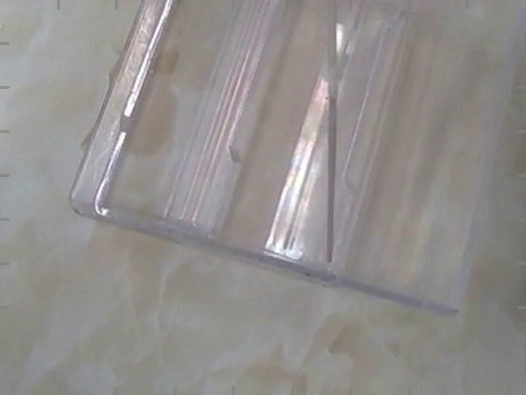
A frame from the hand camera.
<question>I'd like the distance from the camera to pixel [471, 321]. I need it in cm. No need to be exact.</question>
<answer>22 centimetres.</answer>
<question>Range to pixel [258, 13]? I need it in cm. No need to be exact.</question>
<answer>23 centimetres.</answer>
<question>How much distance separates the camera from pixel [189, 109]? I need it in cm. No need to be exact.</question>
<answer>22 centimetres.</answer>
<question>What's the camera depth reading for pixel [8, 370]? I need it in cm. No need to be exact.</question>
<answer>21 centimetres.</answer>
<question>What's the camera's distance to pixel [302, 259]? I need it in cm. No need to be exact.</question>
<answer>22 centimetres.</answer>
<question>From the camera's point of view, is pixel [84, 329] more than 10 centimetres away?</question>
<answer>Yes.</answer>
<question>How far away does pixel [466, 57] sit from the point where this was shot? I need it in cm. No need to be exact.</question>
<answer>23 centimetres.</answer>
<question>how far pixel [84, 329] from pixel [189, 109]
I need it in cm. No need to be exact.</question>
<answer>8 centimetres.</answer>
